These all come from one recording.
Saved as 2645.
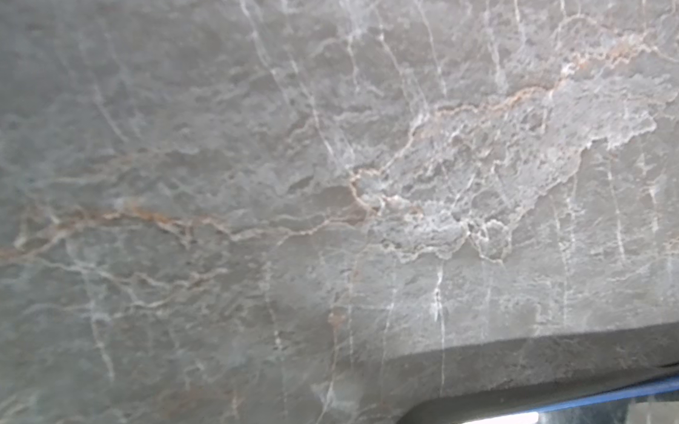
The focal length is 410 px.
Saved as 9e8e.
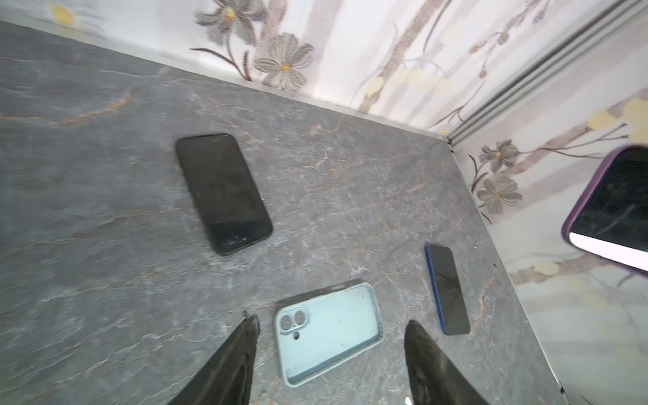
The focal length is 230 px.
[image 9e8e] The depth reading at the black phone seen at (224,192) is 28.4 centimeters.
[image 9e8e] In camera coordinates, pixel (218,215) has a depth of 26.9 centimeters.
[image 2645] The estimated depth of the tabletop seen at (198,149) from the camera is 9.1 centimeters.
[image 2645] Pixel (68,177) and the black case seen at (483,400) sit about 10.2 centimeters from each other.
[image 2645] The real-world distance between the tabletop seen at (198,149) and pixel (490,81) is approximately 7.0 centimeters.
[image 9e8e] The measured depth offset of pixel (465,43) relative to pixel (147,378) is 28.6 centimeters.
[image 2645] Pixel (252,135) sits 9.3 centimeters from the camera.
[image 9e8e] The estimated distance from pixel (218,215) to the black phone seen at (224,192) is 3.0 centimeters.
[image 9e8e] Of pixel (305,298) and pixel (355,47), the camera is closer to pixel (305,298).
